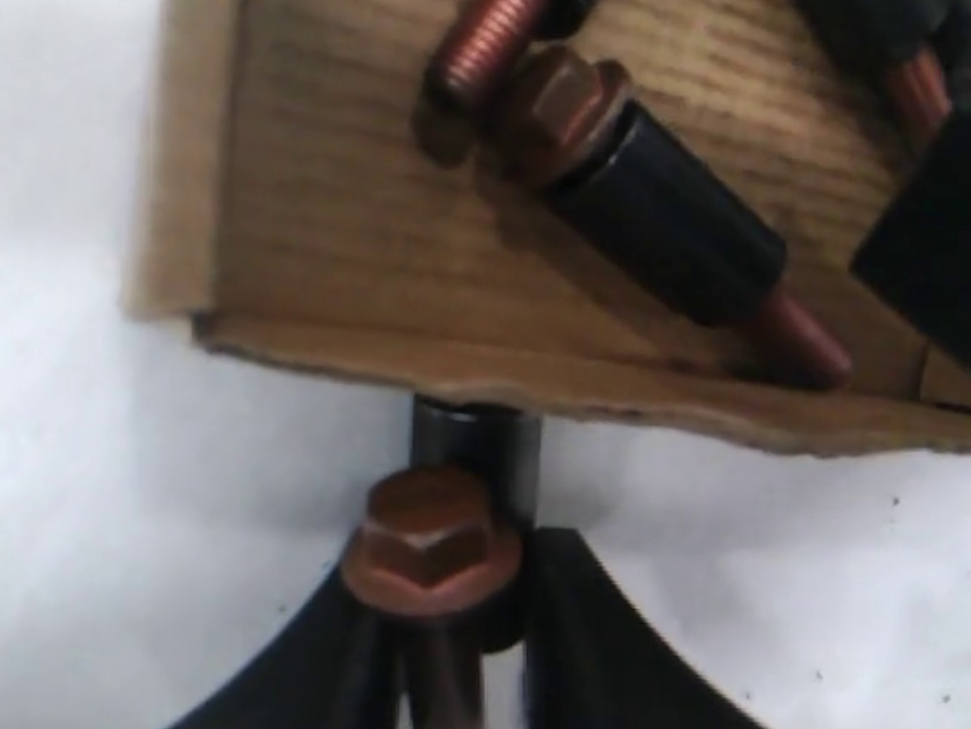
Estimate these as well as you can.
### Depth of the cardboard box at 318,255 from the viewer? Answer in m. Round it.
The z-distance from the camera to the cardboard box at 318,255 is 0.11 m.

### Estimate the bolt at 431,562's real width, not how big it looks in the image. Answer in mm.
The width across the bolt at 431,562 works out to 18 mm.

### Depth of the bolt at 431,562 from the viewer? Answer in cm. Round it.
The bolt at 431,562 has a depth from the camera of 9 cm.

